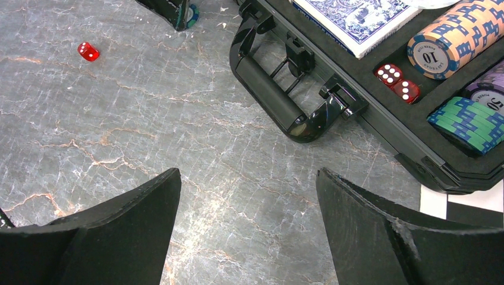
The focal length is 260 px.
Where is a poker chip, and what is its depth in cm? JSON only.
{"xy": [447, 44], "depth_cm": 17.1}
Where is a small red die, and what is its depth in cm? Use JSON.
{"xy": [406, 89], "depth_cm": 19.0}
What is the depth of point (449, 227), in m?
0.063
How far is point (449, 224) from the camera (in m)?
0.068
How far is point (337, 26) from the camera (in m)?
0.207
